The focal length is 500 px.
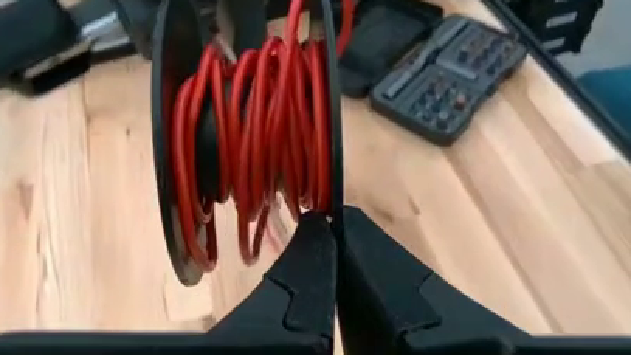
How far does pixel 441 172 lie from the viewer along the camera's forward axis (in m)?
0.445

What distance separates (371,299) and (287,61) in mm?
60

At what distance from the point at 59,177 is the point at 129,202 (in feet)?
0.263

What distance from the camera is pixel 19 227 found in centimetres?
42.8

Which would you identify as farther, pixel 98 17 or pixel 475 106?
pixel 475 106

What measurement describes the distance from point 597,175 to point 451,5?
259mm

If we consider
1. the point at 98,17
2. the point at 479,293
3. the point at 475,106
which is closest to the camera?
the point at 98,17

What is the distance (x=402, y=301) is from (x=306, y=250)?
0.021m

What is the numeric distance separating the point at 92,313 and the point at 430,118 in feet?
1.066

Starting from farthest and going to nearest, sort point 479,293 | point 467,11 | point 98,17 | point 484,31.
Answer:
point 467,11 → point 484,31 → point 479,293 → point 98,17

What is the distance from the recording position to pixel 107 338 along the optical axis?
3.5 cm

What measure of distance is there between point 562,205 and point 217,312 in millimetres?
288

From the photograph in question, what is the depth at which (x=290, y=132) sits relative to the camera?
0.373 ft

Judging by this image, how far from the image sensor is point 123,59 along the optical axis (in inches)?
21.70

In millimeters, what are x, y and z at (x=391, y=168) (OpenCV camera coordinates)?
(66, -9, 449)

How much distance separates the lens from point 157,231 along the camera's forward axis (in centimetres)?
42.1

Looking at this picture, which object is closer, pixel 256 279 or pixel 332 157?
pixel 332 157

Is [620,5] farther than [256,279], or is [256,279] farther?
[620,5]

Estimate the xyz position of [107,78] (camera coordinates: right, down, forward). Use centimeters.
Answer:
(-22.9, -10.9, 53.5)

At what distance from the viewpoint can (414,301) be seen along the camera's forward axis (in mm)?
67

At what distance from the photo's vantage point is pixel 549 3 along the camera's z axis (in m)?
0.684

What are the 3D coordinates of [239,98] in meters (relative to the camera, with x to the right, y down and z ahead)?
(-0.018, -0.018, 0.115)

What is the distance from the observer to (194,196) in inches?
4.42
